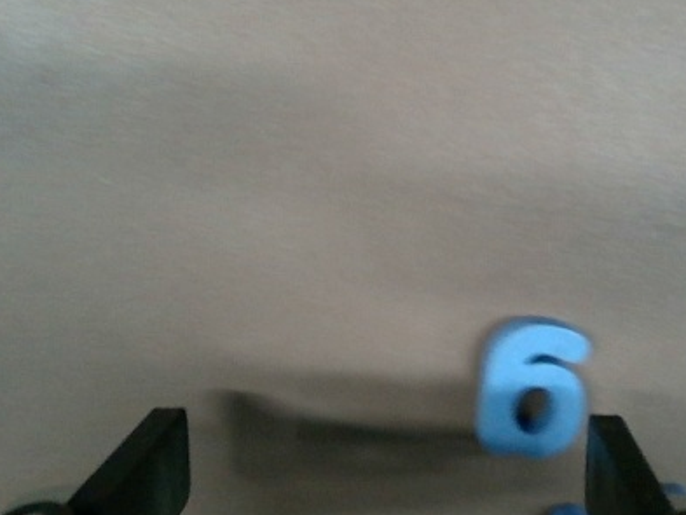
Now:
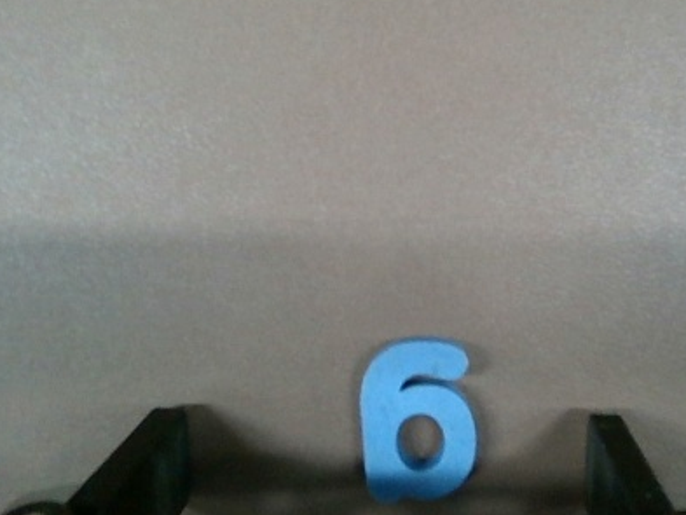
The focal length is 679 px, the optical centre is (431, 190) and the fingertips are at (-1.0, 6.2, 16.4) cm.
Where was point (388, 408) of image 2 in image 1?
[510, 379]
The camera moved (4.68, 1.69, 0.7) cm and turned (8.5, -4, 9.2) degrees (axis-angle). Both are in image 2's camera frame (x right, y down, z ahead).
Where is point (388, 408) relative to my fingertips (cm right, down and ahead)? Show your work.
Same point in image 1: (510, 379)
Lens distortion: small
Without the rotation = (510, 379) rotated by (-8.5, 4, -9.2) degrees = (604, 475)
Disparity in x = 604 - 388 = 216 px
Pixels from centre = 604 - 431 = 173 px
Depth = (focal length · move right - pixels from centre · move ahead) / disparity = (679 · 4.68 - 173 · 0.7) / 216 = (3177.72 - 121.1) / 216 = 3056.62 / 216 = 14.2 cm
Right of the camera = (x - centre x) · depth / focal length = (388 - 431) · 14.2 / 679 = -0.9 cm
Down from the camera = (y - centre y) · depth / focal length = (408 - 190) · 14.2 / 679 = 4.6 cm
Offset = (right, down, depth) - fingertips = (-0.9, 4.6, 14.2) - (-1.0, 6.2, 16.4) = (0.1, -1.6, -2.2) cm
Would the fingertips close on that exact spot? no
